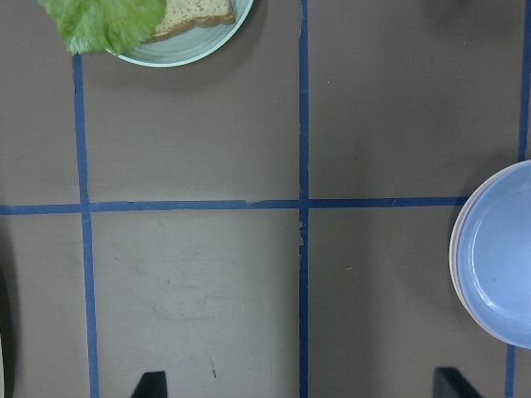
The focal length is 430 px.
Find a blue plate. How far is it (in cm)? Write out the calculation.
Location: (508, 249)
Edges: (506, 171), (506, 341)
Size in pixels = 341 - 171 = 170 px
Actual size ≈ 18.2 cm
Distance = focal length · actual size / size in pixels = 430 · 18.2 / 170 = 46.0 cm
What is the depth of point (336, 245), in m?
0.490
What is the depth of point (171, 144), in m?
0.476
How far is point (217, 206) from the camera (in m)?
0.483
